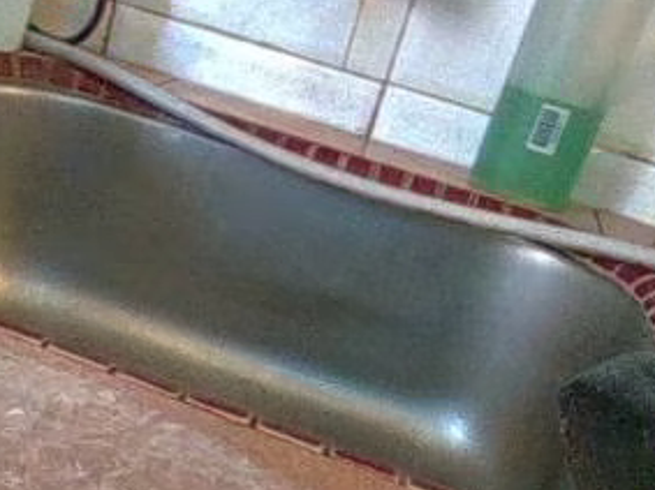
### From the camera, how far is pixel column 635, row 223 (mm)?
roughly 611 millimetres

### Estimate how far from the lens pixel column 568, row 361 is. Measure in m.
roughly 0.512 metres

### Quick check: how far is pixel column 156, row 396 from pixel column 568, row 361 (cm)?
roughly 32.9 centimetres

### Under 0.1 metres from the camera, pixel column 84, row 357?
no

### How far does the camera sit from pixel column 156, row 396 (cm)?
roughly 23.1 centimetres

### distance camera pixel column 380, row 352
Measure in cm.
roughly 56.7 centimetres

